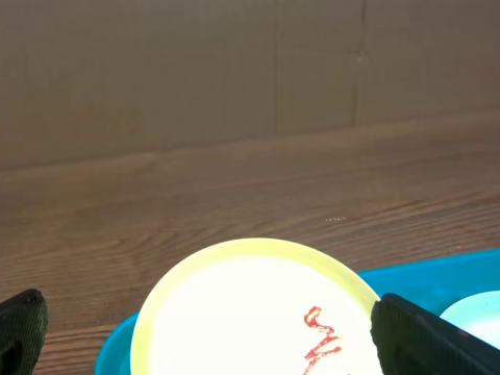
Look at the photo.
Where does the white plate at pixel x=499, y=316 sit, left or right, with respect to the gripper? right
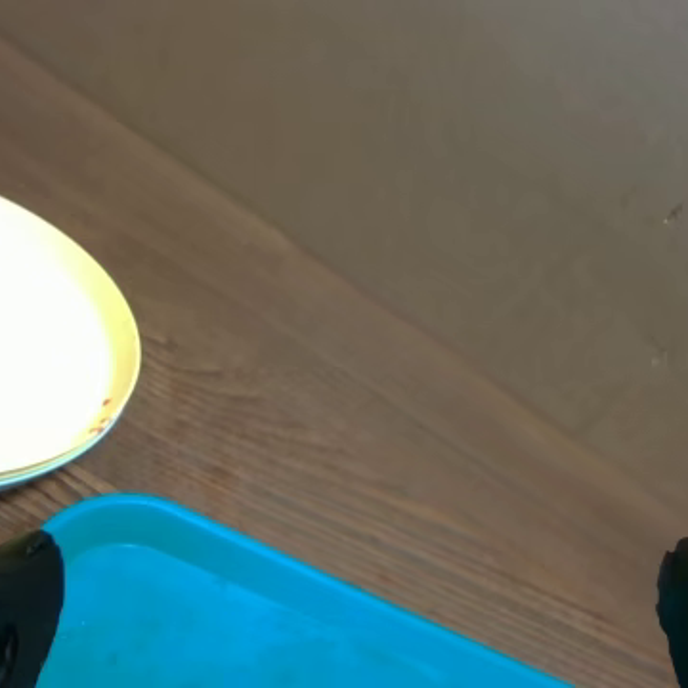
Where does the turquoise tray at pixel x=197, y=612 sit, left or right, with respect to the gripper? left
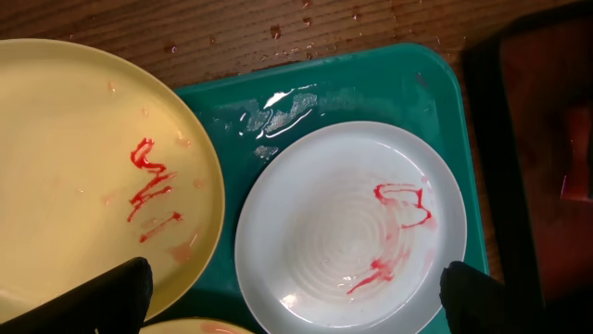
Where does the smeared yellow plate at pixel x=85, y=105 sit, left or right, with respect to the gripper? left
